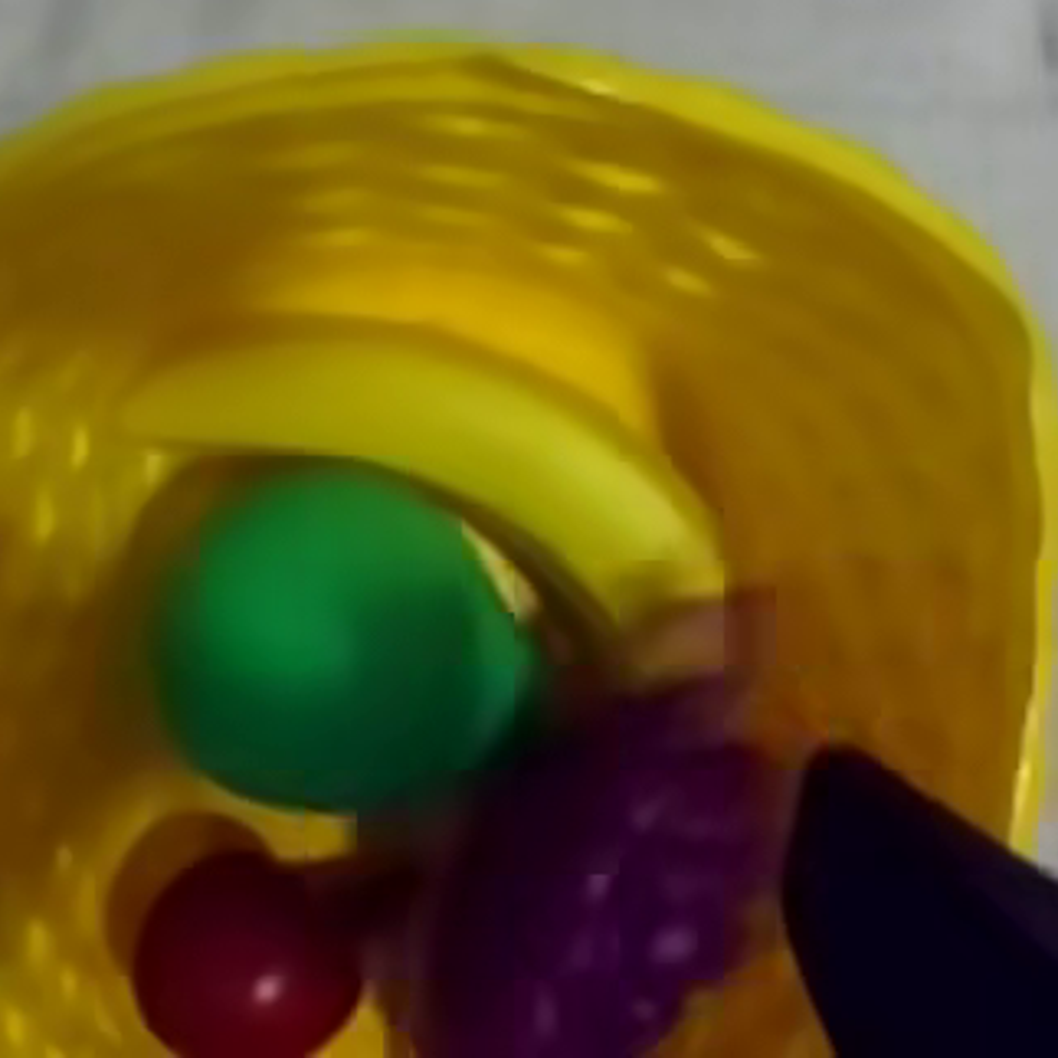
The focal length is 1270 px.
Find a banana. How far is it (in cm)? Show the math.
Pixel: (339, 388)
Edges: (194, 348), (718, 554)
Span in the image = √((718 − 194)² + (554 − 348)²) = 563 px
Actual span ≈ 11.9 cm
Distance = focal length × actual span ÷ span in the image = 1270 × 11.9 ÷ 563 = 26.8 cm
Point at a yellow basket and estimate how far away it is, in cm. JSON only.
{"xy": [535, 201], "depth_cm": 22.6}
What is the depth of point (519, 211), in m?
0.231
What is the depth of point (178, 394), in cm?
26.7
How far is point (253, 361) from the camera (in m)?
0.264
